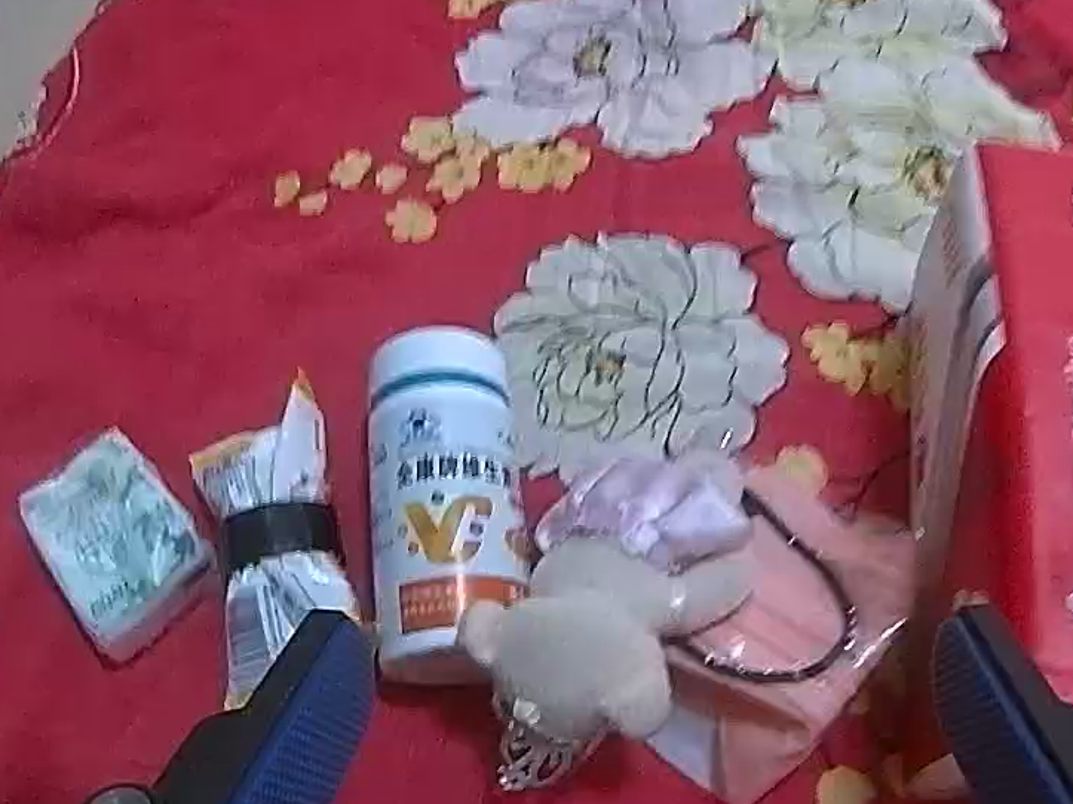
white pill bottle pixel: x=435, y=515
red floral blanket (x, y): x=371, y=52
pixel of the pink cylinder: can't see any pink cylinder
pixel of the banded snack packet: x=266, y=528
